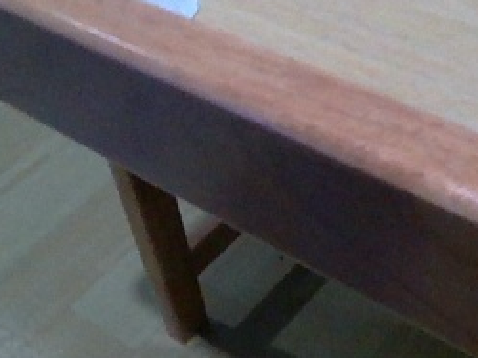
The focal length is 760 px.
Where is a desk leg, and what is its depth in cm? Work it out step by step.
Position in the image: (153, 217)
Opposite edges: (142, 256), (189, 240)
Apparent size = sqrt((189 - 142)**2 + (256 - 240)**2) = 50 px
Real size ~ 5.6 cm
Distance = focal length * real size / apparent size = 760 * 5.6 / 50 = 85.1 cm
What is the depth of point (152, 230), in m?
0.838
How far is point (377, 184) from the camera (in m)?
0.141
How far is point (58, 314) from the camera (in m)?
0.994
